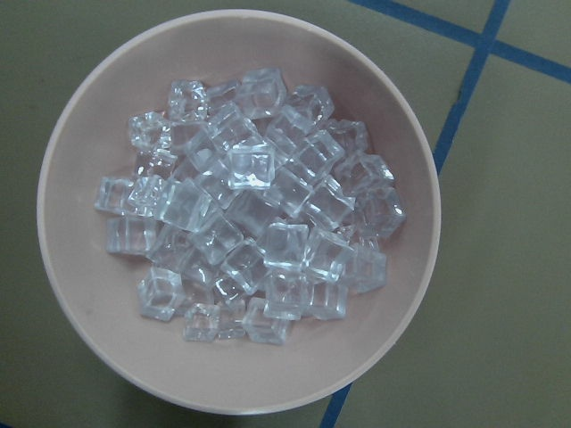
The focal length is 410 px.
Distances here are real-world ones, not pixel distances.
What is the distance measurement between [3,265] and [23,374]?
0.281ft

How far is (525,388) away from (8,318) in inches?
15.39

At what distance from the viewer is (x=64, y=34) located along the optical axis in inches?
11.84

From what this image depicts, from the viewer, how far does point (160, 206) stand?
236 mm

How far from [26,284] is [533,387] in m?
0.385

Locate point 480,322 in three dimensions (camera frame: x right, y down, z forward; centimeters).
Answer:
(14.0, 7.9, 29.8)

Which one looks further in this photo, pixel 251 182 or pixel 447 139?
pixel 447 139

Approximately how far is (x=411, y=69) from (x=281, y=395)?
0.750ft

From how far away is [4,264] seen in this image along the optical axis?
0.313m

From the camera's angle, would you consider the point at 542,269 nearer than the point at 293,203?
No

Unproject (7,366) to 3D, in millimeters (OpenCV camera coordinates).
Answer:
(-216, 119, 317)

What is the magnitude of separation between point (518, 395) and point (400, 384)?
86 millimetres

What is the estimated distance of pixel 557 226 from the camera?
0.955 feet

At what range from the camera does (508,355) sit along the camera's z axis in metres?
0.299

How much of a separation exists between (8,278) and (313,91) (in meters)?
0.268

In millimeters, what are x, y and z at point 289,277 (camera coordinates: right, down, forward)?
(2, 39, 245)

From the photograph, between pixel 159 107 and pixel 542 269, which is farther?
pixel 542 269

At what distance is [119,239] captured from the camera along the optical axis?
252 mm

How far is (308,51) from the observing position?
21.5 centimetres

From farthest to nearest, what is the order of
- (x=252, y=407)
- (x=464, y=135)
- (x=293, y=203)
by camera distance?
(x=464, y=135) > (x=293, y=203) > (x=252, y=407)

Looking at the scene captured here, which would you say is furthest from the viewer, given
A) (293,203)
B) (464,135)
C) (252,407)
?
(464,135)

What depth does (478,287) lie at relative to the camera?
297 millimetres

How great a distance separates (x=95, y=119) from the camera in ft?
0.726
